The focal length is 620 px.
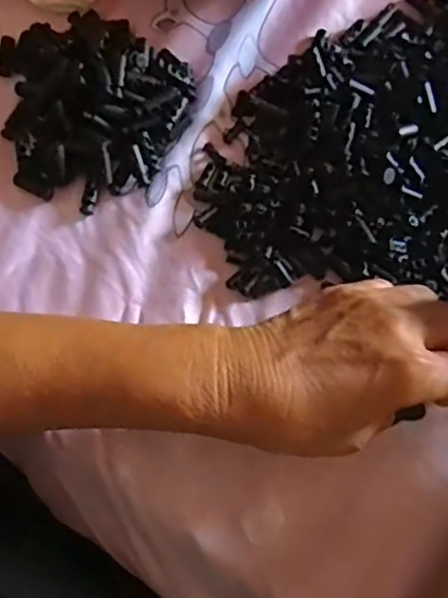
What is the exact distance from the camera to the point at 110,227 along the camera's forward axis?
0.379 m

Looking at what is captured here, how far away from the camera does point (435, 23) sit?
0.412m

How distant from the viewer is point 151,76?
0.384 m

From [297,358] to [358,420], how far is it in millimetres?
39

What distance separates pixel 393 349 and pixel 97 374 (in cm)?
13.2

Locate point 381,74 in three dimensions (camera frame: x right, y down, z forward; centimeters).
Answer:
(9.7, -13.8, 39.9)

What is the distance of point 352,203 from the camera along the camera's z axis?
370 mm

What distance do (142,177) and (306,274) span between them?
115 mm

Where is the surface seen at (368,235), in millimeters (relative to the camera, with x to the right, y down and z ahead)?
(82, -36, 364)

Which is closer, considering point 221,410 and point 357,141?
point 221,410

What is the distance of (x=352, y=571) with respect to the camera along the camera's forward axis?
0.329 m

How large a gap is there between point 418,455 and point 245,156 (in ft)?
0.668

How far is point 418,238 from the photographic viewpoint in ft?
1.213

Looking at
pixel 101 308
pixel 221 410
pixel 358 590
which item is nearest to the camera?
pixel 221 410

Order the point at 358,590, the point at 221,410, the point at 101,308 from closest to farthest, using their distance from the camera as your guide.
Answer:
the point at 221,410, the point at 358,590, the point at 101,308

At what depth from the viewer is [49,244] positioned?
0.378 metres

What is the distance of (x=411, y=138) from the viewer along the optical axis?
376mm

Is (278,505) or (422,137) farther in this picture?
(422,137)

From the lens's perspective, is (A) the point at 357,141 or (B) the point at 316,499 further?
(A) the point at 357,141

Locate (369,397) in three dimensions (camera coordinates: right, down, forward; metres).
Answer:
(0.064, 0.044, 0.276)

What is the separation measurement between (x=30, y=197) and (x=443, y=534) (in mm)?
307

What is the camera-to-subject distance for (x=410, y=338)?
0.935 feet

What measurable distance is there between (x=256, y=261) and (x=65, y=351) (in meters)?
0.138
